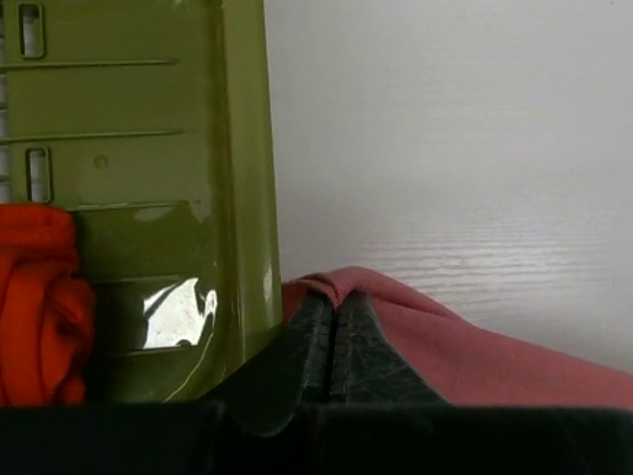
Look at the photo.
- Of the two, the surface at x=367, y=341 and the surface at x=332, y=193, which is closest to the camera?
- The surface at x=367, y=341.
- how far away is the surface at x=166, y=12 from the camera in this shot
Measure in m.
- It's 0.264 metres away.
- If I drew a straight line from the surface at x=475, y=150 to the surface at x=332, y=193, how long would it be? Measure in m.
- Somewhere around 0.079 metres.
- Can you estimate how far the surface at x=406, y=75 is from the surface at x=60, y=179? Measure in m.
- ~0.173 metres
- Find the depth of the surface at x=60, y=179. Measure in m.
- Somewhere near 0.259 metres.
